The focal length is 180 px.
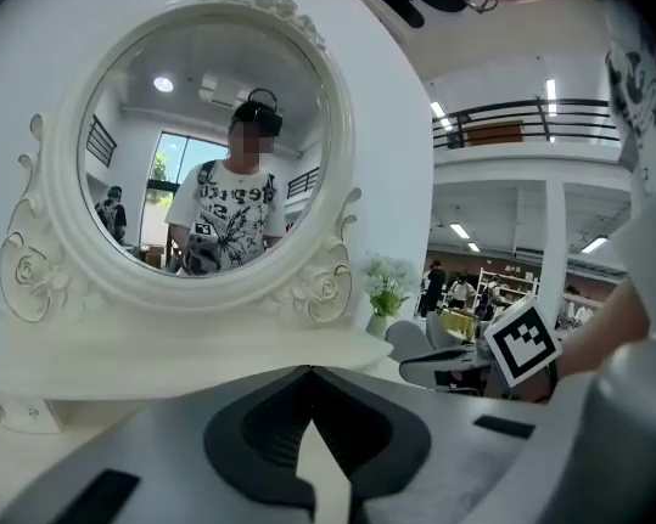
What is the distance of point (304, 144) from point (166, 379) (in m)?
0.457

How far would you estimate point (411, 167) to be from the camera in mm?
656

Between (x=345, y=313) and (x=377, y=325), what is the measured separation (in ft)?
0.328

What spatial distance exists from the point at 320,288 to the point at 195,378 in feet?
0.843

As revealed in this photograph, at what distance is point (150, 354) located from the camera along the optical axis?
16.8 cm

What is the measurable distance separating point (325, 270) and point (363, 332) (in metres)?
0.180

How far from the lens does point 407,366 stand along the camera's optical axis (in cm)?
22.6

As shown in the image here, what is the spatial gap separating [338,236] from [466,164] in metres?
3.165

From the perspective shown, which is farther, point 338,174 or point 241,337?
point 338,174

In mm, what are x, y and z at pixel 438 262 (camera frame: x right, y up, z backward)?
(3554, 41, -5522)

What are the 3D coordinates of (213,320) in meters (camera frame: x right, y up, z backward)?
(-0.180, -0.091, -0.250)

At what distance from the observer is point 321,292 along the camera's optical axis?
359mm

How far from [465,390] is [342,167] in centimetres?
42.3

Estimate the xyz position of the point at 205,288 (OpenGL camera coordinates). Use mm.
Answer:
(-179, -37, -234)

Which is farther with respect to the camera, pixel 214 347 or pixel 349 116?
pixel 349 116

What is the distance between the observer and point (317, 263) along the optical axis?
14.23 inches

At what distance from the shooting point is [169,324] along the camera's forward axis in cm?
20.6

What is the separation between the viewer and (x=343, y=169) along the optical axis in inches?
14.45

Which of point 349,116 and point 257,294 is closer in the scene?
point 257,294

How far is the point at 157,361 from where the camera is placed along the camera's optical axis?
0.162 meters

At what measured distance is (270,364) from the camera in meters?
0.233

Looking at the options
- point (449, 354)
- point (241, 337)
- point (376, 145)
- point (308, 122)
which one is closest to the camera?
point (449, 354)

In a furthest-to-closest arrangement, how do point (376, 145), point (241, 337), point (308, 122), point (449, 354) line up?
point (376, 145), point (308, 122), point (241, 337), point (449, 354)
